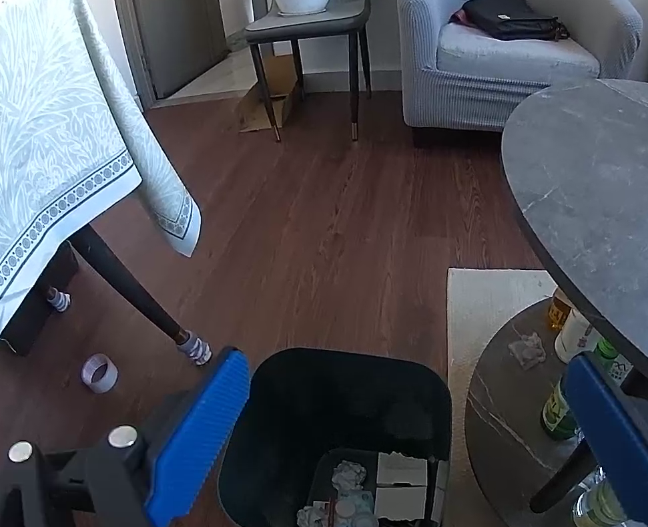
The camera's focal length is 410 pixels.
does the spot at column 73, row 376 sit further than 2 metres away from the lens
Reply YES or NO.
NO.

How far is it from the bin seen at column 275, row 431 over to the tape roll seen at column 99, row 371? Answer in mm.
539

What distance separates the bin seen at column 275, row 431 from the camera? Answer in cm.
49.7

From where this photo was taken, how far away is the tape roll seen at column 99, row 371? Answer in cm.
80.3

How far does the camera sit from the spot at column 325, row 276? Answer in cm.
93.4

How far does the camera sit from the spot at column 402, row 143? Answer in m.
1.319

